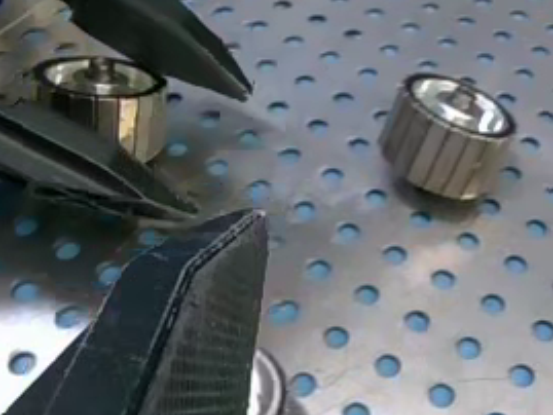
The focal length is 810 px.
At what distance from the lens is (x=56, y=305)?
216mm

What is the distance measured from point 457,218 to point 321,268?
0.138ft

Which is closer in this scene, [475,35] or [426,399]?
[426,399]

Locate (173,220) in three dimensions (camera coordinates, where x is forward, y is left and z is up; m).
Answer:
(0.232, 0.028, -0.003)

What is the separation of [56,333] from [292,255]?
0.202 feet

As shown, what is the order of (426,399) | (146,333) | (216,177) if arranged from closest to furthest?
(146,333), (426,399), (216,177)

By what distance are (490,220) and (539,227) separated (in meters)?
0.01

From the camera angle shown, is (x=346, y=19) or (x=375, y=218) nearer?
(x=375, y=218)

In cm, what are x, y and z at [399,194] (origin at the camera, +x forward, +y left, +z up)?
(23.6, -3.6, 0.4)

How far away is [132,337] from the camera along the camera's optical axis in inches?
2.83

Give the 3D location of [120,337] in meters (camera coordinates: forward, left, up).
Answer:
(0.072, 0.013, -0.011)

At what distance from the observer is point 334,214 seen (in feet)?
0.76

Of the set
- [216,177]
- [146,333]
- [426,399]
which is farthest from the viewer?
[216,177]

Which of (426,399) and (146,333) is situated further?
(426,399)

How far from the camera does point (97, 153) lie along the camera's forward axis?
0.699 ft

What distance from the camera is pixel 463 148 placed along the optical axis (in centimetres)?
21.8

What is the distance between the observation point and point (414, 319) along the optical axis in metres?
0.21

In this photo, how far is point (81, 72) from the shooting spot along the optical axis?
0.772 feet

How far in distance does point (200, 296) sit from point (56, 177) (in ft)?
0.46

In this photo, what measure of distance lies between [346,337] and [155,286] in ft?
0.45

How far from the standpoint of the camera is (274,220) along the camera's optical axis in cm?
23.1

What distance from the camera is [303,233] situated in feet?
0.75

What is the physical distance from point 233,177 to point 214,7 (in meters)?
0.08
